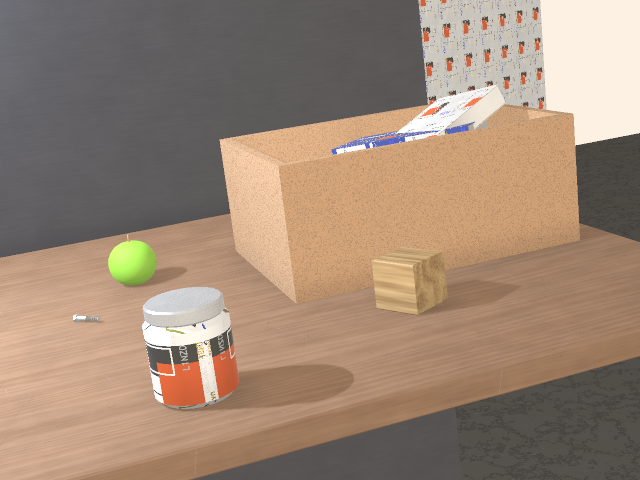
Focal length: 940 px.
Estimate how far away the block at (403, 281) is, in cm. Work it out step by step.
Physical size ≈ 8.1 cm
Opposite edges: (374, 284), (445, 277)
Size in the image = √((445 - 374)² + (284 - 277)²) = 71 px
Distance from the camera = focal length × physical size / size in the image = 940 × 8.1 / 71 = 107.2 cm
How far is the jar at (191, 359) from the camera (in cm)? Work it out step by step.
Physical size ≈ 11.4 cm
Opposite edges: (180, 289), (200, 406)
Size in the image = √((200 - 180)² + (406 - 289)²) = 119 px
Distance from the camera = focal length × physical size / size in the image = 940 × 11.4 / 119 = 90.1 cm
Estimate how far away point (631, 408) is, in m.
2.673
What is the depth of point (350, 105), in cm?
170.9
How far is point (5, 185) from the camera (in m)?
1.538
